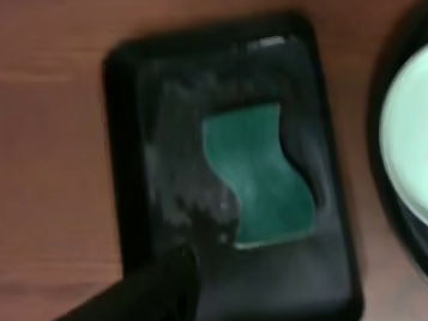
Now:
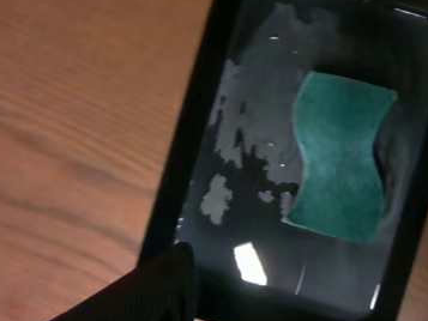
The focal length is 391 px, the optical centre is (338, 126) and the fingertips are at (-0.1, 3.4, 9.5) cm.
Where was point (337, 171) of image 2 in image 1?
[258, 185]
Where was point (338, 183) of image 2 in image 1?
[264, 195]
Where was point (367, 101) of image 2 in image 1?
[256, 120]
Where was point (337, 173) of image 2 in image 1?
[259, 186]
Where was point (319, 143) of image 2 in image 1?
[235, 170]
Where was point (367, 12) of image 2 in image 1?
[233, 56]
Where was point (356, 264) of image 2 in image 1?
[320, 256]
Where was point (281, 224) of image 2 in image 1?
[243, 254]
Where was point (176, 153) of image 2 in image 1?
[127, 236]
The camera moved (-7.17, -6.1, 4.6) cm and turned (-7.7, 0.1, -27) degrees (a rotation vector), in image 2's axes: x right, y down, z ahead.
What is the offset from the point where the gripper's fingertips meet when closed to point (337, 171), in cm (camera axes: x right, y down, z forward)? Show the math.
Match in image 1: (258, 185)
Lens distortion: small
Corrected for the turn = (258, 185) rotated by (7.7, -0.1, 27) degrees = (252, 91)
Shift in x = 252 - 337 = -85 px
Pixels from centre = 252 - 338 = -86 px
Depth = (focal length * move right - pixels from centre * move ahead) / shift = (391 * (-7.17) - (-86) * 4.6) / (-85) = (-2803.47 - (-395.6)) / (-85) = -2407.87 / (-85) = 28.3 cm
Right of the camera = (x - centre x) * depth / focal length = (337 - 338) * 28.3 / 391 = -0.1 cm
Down from the camera = (y - centre y) * depth / focal length = (171 - 126) * 28.3 / 391 = 3.3 cm
From the fingertips = (right, down, depth) - fingertips = (-0.1, 3.3, 28.3) - (-0.1, 3.4, 9.5) = (0.0, -0.1, 18.8) cm
Would the fingertips close on that exact spot? no
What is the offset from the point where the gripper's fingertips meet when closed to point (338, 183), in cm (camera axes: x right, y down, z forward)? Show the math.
Match in image 1: (264, 195)
Lens distortion: small
Corrected for the turn = (264, 195) rotated by (7.7, -0.1, 27) degrees = (253, 103)
Shift in x = 253 - 338 = -85 px
Pixels from centre = 253 - 338 = -85 px
Depth = (focal length * move right - pixels from centre * move ahead) / shift = (391 * (-7.17) - (-85) * 4.6) / (-85) = (-2803.47 - (-391)) / (-85) = -2412.47 / (-85) = 28.4 cm
Right of the camera = (x - centre x) * depth / focal length = (338 - 338) * 28.4 / 391 = 0.0 cm
Down from the camera = (y - centre y) * depth / focal length = (183 - 126) * 28.4 / 391 = 4.1 cm
From the fingertips = (right, down, depth) - fingertips = (0.0, 4.1, 28.4) - (-0.1, 3.4, 9.5) = (0.1, 0.7, 18.9) cm
Would the fingertips close on that exact spot? no
